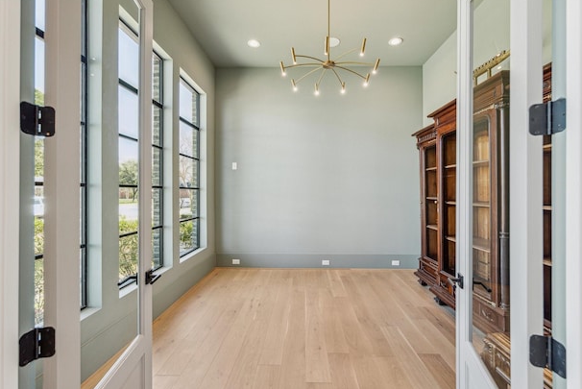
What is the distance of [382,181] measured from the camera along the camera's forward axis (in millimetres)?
4555

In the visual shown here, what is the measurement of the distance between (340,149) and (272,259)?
86.3 inches

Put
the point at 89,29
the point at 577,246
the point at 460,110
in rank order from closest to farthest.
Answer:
the point at 577,246 < the point at 460,110 < the point at 89,29

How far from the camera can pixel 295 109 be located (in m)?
4.62

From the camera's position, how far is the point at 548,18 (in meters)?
0.78

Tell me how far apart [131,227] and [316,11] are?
308cm

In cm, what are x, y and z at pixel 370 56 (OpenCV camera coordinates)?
(122, -212, 420)

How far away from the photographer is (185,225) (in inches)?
152

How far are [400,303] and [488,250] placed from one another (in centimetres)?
215

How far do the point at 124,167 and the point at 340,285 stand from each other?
3.09 metres

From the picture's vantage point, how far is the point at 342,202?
15.1 ft

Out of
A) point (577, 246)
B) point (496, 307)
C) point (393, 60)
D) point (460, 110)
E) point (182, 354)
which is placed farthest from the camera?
point (393, 60)

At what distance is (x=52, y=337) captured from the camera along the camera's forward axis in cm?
81

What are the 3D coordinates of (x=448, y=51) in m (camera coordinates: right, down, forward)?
(2.16, -1.96, 3.74)

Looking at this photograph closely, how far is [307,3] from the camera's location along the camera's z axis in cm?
303

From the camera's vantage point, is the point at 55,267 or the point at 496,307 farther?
the point at 496,307

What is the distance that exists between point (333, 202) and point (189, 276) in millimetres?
2479

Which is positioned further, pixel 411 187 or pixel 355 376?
pixel 411 187

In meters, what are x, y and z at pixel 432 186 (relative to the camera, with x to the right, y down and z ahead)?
(1.84, -0.10, 3.52)

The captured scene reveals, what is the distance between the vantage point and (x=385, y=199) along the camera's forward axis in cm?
455

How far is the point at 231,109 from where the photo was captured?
15.3 feet

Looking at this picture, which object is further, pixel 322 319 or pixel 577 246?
pixel 322 319

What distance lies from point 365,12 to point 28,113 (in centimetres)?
344
